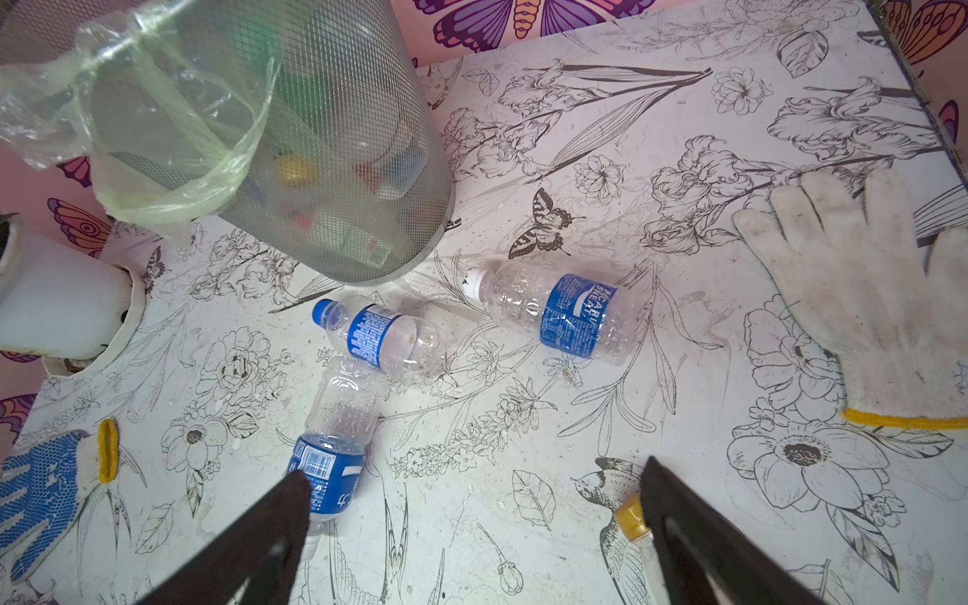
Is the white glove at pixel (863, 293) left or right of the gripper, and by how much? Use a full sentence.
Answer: Lining my fingers up with the white glove at pixel (863, 293) takes a sideways move of 12.6 inches to the right.
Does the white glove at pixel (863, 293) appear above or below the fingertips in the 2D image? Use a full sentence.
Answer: In the 2D image, the white glove at pixel (863, 293) is above the fingertips.
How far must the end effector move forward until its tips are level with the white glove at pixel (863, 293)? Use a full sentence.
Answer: Only counting the approach direction, the white glove at pixel (863, 293) is forward of the fingertip plane by 7.6 inches.
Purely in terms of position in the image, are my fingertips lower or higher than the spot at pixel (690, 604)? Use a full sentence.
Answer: In the image, the fingertips appear higher than the spot at pixel (690, 604).
